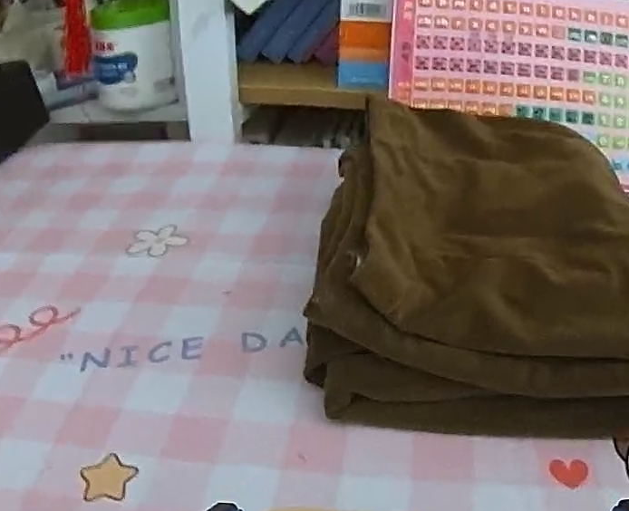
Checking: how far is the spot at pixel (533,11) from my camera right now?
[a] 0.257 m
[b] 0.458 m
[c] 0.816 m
b
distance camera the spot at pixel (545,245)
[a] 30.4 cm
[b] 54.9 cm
a
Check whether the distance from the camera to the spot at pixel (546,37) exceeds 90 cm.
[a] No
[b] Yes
a
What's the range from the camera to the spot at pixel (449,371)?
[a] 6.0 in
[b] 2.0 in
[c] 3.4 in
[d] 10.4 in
d
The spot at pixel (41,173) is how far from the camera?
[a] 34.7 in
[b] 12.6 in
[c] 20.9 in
c
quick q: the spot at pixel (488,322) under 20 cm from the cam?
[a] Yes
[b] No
b
